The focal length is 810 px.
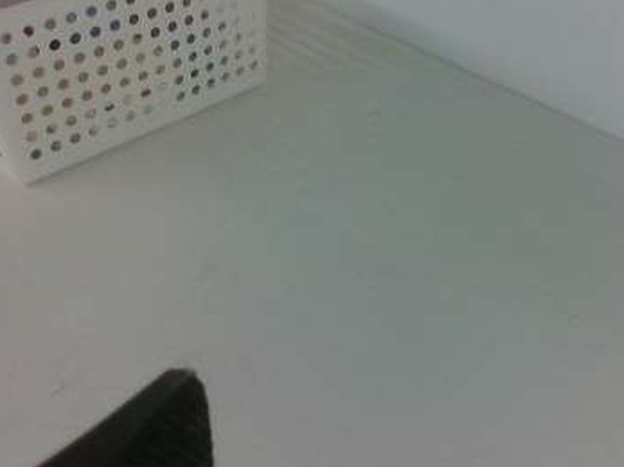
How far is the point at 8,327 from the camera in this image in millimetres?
544

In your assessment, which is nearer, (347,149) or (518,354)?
(518,354)

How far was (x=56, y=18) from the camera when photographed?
1.838 feet

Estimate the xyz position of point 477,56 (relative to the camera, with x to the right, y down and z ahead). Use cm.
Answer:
(15.7, -16.9, 75.9)

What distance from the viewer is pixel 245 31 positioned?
2.249 ft

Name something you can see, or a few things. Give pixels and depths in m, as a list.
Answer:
- dustbin (87,45): 0.592 m

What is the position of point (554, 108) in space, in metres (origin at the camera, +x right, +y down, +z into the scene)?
(0.220, -0.114, 0.718)

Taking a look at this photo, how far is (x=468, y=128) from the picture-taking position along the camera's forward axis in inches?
27.37

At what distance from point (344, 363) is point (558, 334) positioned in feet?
0.457

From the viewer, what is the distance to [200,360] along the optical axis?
515mm

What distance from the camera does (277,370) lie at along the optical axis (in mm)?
506

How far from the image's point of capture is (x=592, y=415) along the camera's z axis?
465 mm

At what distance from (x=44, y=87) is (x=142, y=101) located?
0.083 m

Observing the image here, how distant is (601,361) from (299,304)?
198 millimetres

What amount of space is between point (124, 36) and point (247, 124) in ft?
0.448

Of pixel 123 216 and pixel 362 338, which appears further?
pixel 123 216

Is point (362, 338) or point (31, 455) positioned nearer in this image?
point (31, 455)

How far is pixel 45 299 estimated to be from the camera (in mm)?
561
